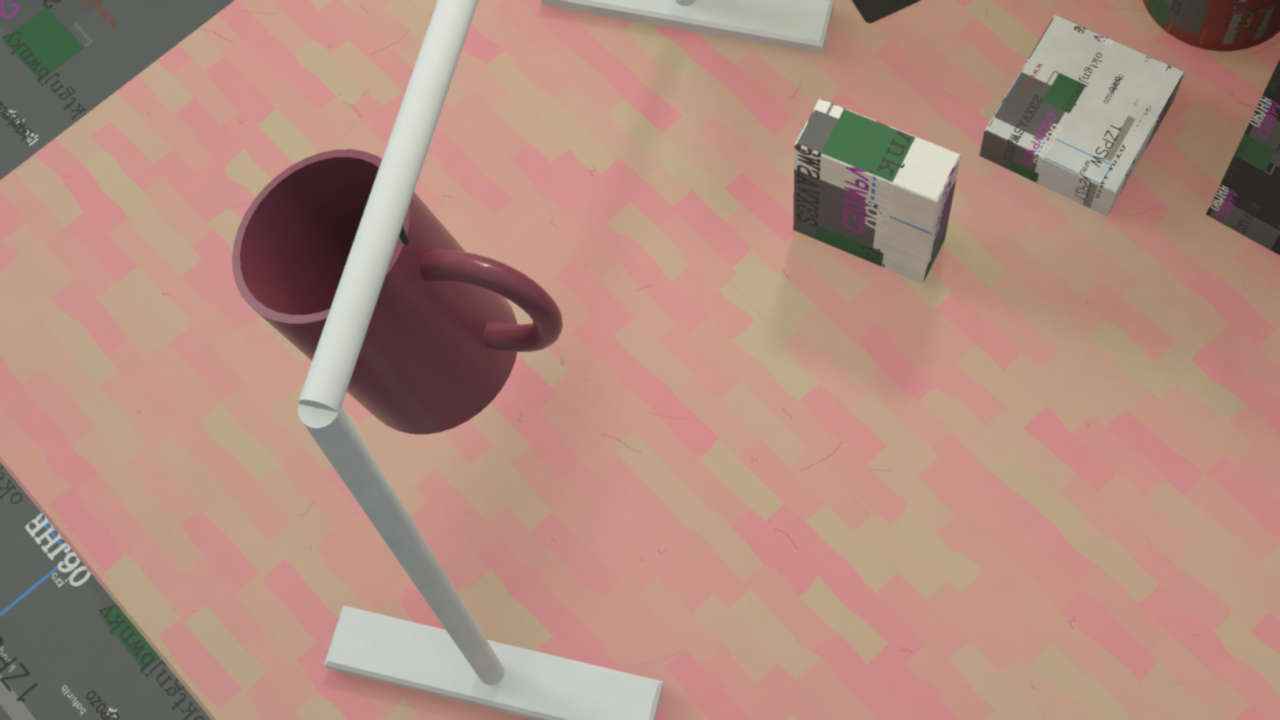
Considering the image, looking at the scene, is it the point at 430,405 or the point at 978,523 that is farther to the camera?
the point at 978,523

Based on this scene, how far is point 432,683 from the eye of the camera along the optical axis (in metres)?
0.849

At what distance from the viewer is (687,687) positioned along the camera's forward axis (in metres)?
0.851

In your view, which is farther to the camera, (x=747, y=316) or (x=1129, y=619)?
(x=747, y=316)

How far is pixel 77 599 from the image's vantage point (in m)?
1.847

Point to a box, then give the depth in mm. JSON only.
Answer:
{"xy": [1081, 114], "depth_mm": 924}

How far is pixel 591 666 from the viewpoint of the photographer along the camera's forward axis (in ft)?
2.780

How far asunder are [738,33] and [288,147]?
0.254 meters

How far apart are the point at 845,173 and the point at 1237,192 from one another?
20.2 cm

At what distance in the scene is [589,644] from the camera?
0.863m

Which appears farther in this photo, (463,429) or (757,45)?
(757,45)

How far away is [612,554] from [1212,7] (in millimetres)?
417

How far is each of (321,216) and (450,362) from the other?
0.070 m

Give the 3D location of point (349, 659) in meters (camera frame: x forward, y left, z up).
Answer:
(0.856, 0.139, -0.143)

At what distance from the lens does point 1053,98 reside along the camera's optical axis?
92.9 cm

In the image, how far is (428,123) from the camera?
56.2 centimetres

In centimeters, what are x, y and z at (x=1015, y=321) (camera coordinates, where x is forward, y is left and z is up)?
(91.2, -19.1, 2.0)

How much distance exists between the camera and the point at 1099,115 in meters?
0.923
